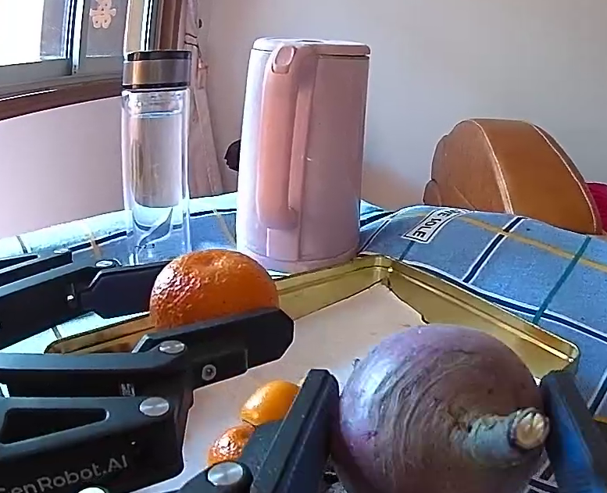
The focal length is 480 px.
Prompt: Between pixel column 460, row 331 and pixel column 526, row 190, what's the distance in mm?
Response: 1225mm.

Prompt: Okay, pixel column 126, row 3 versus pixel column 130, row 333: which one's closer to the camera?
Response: Pixel column 130, row 333.

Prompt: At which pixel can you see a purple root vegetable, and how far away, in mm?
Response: column 442, row 430, 84mm

